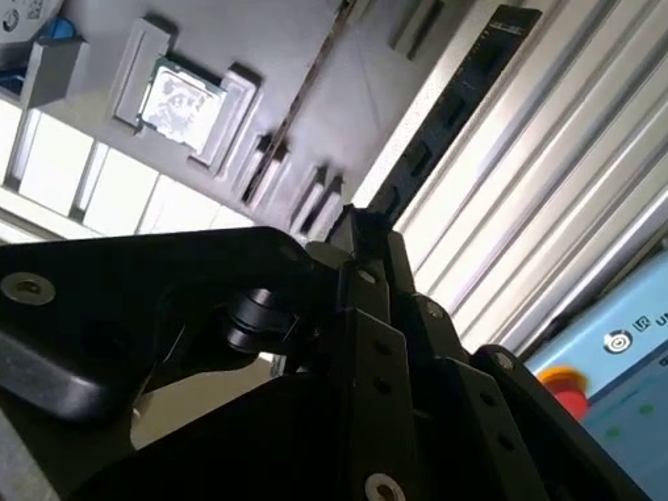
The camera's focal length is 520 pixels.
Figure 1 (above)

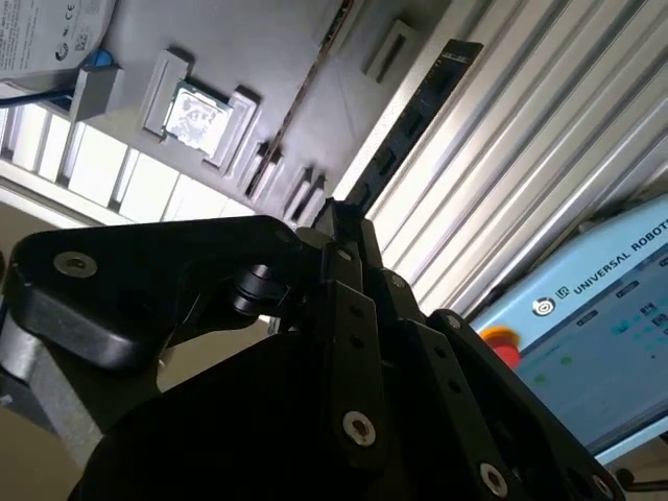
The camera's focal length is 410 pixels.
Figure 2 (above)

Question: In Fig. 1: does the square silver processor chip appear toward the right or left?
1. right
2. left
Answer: 2

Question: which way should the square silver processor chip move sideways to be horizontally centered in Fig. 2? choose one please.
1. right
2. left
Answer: 1

